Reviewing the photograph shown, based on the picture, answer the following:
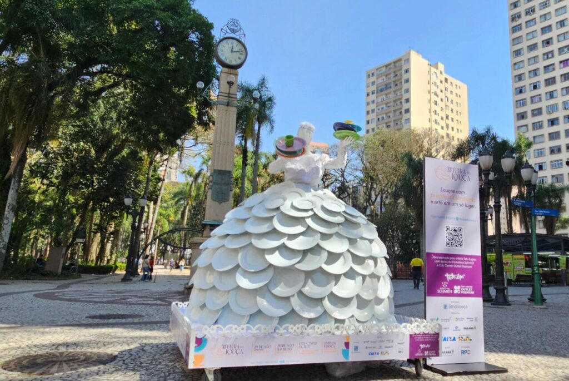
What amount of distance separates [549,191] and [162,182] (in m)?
32.1

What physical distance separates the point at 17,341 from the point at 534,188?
14.5 meters

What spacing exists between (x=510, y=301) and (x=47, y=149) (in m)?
23.6

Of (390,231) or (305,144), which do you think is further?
(390,231)

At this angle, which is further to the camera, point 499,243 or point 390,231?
point 390,231

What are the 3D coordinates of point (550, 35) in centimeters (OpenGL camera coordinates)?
(4097, 2380, -5959)

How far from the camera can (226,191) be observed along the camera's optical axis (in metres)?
12.7

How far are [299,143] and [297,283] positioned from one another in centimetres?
171

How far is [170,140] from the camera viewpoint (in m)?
19.7

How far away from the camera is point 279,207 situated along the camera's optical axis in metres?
3.87

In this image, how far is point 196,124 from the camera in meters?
21.2

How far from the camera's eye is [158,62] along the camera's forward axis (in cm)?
1614

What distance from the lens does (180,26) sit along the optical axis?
16.1 metres

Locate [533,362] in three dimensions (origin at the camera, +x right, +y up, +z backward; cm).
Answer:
(302, -208, -468)

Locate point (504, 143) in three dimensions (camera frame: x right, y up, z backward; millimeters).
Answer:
(15377, 3305, -27062)

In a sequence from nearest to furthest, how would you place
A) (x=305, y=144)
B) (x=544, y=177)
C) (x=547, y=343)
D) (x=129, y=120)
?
(x=305, y=144), (x=547, y=343), (x=129, y=120), (x=544, y=177)

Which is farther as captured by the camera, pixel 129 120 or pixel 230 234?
pixel 129 120

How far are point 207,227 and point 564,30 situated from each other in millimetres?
68645

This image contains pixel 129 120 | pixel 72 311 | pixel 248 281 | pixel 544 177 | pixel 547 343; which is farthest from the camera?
pixel 544 177

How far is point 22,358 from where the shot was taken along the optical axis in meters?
4.16

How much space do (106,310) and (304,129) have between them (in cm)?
666

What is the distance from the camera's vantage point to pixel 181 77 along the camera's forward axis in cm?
1714

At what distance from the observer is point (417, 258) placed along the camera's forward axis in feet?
63.8
